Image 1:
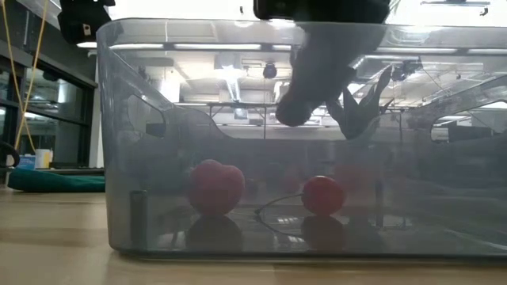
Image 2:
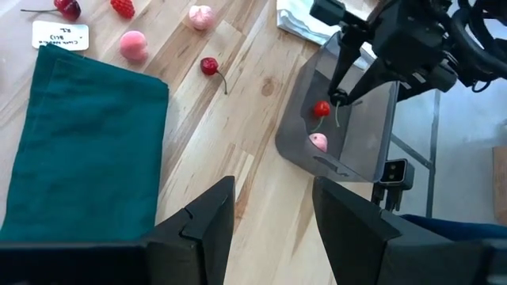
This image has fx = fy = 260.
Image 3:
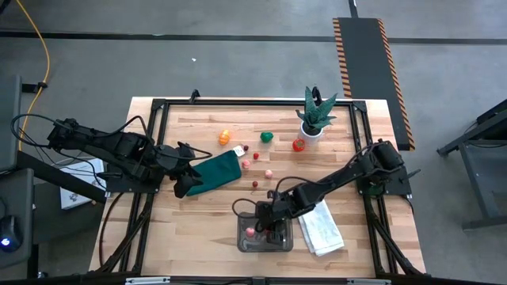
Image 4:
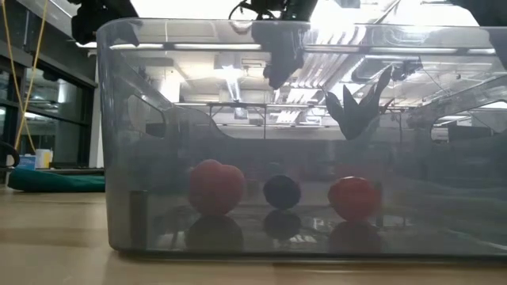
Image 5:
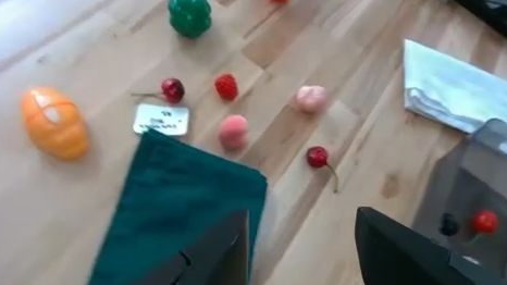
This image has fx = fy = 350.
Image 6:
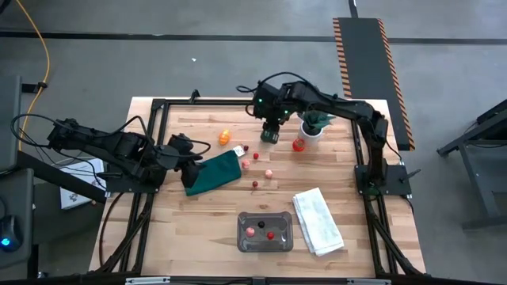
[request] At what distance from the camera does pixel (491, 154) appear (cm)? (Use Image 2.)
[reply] Pixel (491, 154) sits 290.3 cm from the camera.
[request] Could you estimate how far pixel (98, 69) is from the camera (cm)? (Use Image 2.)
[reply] The range from the camera to pixel (98, 69) is 27.5 cm.
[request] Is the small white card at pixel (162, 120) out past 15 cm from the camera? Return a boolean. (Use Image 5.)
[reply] true
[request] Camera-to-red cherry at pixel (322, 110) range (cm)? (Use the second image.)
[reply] The distance from the camera to the red cherry at pixel (322, 110) is 41.0 cm.
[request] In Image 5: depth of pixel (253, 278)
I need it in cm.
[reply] The distance from the camera to pixel (253, 278) comes out to 31.1 cm.
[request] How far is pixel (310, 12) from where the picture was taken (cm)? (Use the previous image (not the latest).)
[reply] The distance from the camera to pixel (310, 12) comes out to 49.3 cm.
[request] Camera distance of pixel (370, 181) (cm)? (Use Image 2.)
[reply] The depth at pixel (370, 181) is 33.6 cm.
